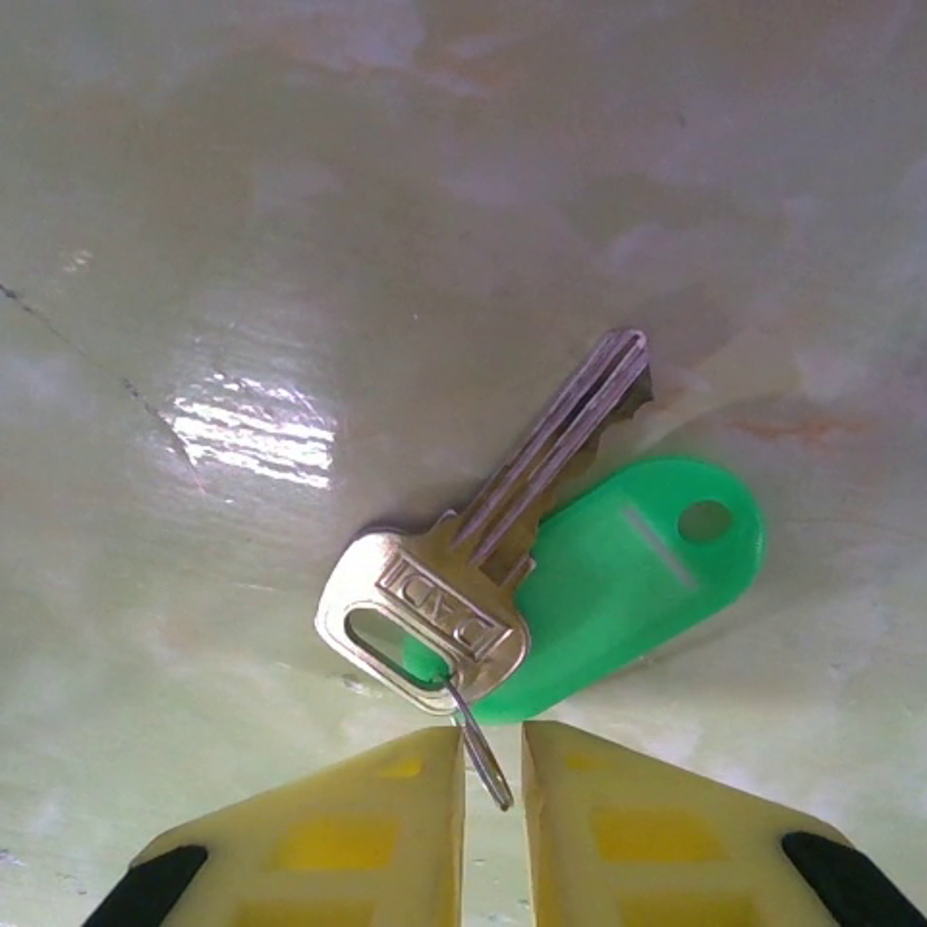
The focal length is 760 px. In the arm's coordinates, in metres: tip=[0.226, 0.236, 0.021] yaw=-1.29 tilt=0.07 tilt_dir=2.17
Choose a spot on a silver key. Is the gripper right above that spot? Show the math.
Silver key: pixel (445, 584)
Spot straight below the gripper: (496, 712)
Offset right in the image ≈ -0.006 m
Offset up in the image ≈ 0.023 m
Image right, in the arm's axes = (cos(yaw), sin(yaw)) = (cos(-1.29), sin(-1.29)) = (0.277, -0.961)
Image up, in the arm's axes = (-sin(yaw), cos(yaw)) = (0.961, 0.277)
Move = offset right · image right + offset up · image up = -0.006 · (0.277, -0.961) + 0.023 · (0.961, 0.277) = (0.020, 0.012) m
Target = tip + move = (0.226, 0.236) + (0.020, 0.012) = (0.246, 0.248) m
Length of the move = √(0.020² + 0.012²) = 0.023 m
Lined up (within 0.02 m)? 0.023 ≥ 0.02, so no
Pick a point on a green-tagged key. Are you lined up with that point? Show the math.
Green-tagged key: pixel (659, 545)
Spot straight below the gripper: (496, 712)
Offset right in the image ≈ 0.019 m
Offset up in the image ≈ 0.027 m
Image right, in the arm's axes = (cos(yaw), sin(yaw)) = (cos(-1.29), sin(-1.29)) = (0.277, -0.961)
Image up, in the arm's axes = (-sin(yaw), cos(yaw)) = (0.961, 0.277)
Move = offset right · image right + offset up · image up = 0.019 · (0.277, -0.961) + 0.027 · (0.961, 0.277) = (0.031, -0.011) m
Target = tip + move = (0.226, 0.236) + (0.031, -0.011) = (0.257, 0.225) m
Length of the move = √(0.031² + (-0.011)²) = 0.033 m
Lined up (within 0.02 m)? 0.033 ≥ 0.02, so no
